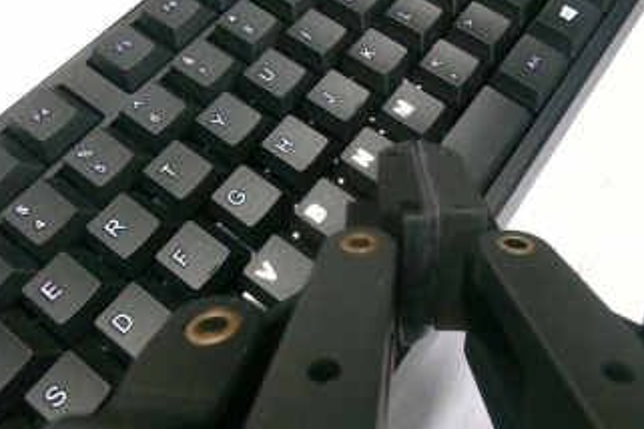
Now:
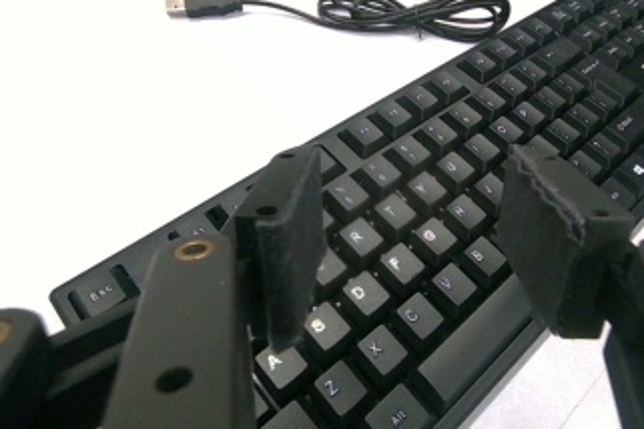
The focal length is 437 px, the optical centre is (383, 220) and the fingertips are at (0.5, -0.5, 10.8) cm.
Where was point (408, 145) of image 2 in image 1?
[197, 54]
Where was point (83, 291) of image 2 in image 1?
out of view
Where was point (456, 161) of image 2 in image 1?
[276, 63]
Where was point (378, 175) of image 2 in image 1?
[148, 116]
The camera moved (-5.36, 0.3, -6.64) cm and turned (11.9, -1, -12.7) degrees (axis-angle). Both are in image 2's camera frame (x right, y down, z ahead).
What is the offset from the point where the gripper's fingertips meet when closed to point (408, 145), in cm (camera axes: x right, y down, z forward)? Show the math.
Match in image 1: (197, 54)
Lens distortion: small
With the camera's turn undone = (197, 54) rotated by (-11.9, 1, 12.7) degrees = (246, 119)
Shift in x = 246 − 408 = -162 px
Pixels from centre = 246 − 383 = -137 px
Depth = (focal length × move right − pixels from centre × move ahead) / shift = (437 × (-5.36) − (-137) × (-6.64)) / (-162) = (-2342.32 − 909.68) / (-162) = -3252 / (-162) = 20.1 cm
Right of the camera = (x − centre x) × depth / focal length = (408 − 383) × 20.1 / 437 = 1.1 cm
Down from the camera = (y − centre y) × depth / focal length = (145 − 220) × 20.1 / 437 = -3.4 cm
Offset = (right, down, depth) − fingertips = (1.1, -3.4, 20.1) − (0.5, -0.5, 10.8) = (0.6, -2.9, 9.3) cm
Between the fingers? no
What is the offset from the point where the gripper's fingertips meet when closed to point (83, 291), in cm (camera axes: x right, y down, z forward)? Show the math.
Match in image 1: out of view, so can't triangulate
Depth by eye ≈ 14.9 cm
Right of the camera ≈ -10.4 cm
Down from the camera ≈ 2.5 cm
Offset = (right, down, depth) − fingertips = (-10.4, 2.5, 14.9) − (0.5, -0.5, 10.8) = (-10.9, 3.0, 4.1) cm
Between the fingers? no
